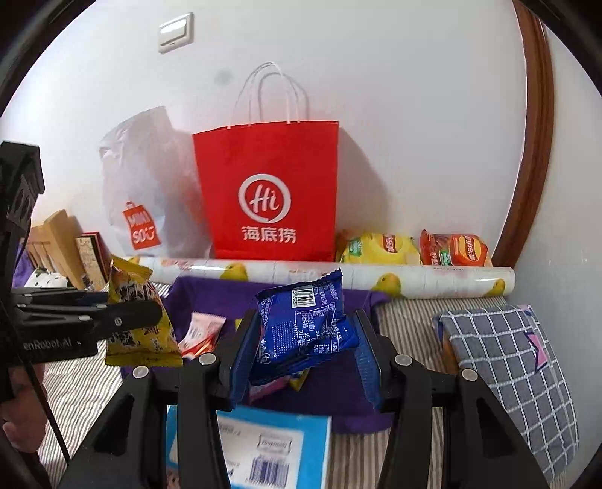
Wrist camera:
Which is nearer in depth, point (349,107) or point (288,429)? Answer: Point (288,429).
Which is nearer in depth, point (249,230) or point (383,293)? Answer: Point (383,293).
what is distance of point (394,91) to the camera Answer: 0.319 m.
